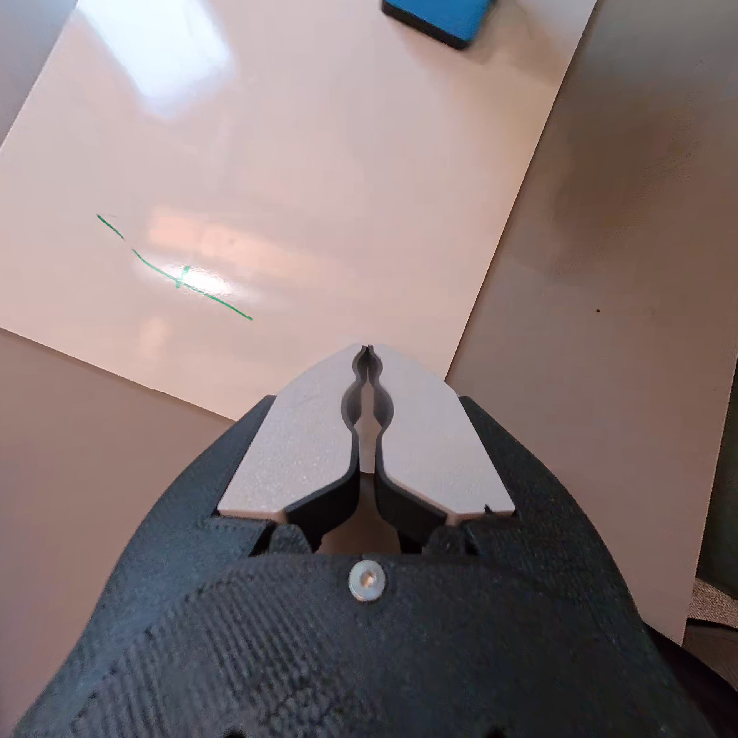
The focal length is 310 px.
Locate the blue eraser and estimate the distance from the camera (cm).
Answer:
[439,17], 14.7 cm

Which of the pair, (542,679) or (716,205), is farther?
(716,205)

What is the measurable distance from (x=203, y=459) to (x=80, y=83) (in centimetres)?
19.8

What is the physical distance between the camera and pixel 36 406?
13.9 cm

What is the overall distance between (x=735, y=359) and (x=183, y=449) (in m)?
0.277

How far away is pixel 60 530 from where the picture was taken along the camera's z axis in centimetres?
13.7

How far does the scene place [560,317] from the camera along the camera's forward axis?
155 mm

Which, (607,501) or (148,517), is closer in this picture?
(148,517)

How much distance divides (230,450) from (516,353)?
13.5 centimetres

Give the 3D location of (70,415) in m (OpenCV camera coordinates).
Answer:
(-0.135, 0.021, 0.140)

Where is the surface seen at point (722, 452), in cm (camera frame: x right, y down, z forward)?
(18.2, 4.3, 16.0)

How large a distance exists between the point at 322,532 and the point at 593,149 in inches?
8.54

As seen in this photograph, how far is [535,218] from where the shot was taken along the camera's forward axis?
0.157 meters

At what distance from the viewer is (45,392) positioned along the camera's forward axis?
0.459ft

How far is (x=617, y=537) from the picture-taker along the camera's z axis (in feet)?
0.497

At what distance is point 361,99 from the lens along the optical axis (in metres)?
0.155

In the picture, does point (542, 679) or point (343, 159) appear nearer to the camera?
point (542, 679)

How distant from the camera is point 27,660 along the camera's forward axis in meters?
0.134
